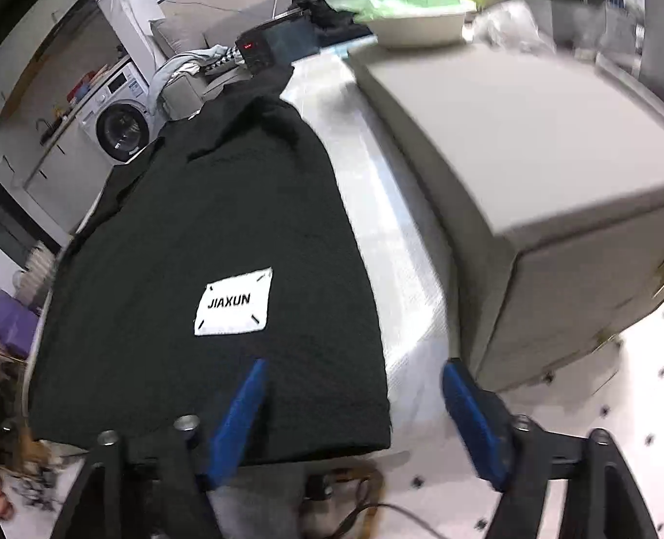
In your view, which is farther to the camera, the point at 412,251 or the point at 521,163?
the point at 412,251

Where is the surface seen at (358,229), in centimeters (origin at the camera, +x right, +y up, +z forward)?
(1.8, 2.6, 19.6)

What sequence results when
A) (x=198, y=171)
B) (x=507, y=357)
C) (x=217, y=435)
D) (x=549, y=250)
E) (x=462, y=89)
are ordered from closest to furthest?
1. (x=217, y=435)
2. (x=549, y=250)
3. (x=462, y=89)
4. (x=507, y=357)
5. (x=198, y=171)

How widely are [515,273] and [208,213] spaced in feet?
0.873

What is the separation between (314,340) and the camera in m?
0.155

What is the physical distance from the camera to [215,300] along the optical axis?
0.649ft

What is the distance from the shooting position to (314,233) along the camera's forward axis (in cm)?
20.1

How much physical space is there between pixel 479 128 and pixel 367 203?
0.313ft

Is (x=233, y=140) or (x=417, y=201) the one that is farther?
(x=233, y=140)

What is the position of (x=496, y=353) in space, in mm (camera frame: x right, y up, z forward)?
(139, -70, 218)

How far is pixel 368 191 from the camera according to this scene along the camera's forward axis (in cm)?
21.6

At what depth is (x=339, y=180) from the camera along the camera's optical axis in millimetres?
235

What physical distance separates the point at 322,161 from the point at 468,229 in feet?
0.475

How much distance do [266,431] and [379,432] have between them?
0.188 ft

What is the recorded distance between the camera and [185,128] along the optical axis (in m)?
0.519

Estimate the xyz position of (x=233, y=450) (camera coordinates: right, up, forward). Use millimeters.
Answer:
(-30, -53, 73)

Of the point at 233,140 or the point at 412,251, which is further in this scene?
the point at 233,140

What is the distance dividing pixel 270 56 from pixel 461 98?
1007 millimetres

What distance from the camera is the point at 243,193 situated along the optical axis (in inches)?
10.64

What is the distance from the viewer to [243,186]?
279 millimetres

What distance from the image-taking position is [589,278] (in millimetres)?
133

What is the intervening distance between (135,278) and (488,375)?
398mm

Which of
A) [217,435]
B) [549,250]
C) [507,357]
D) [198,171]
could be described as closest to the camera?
[217,435]
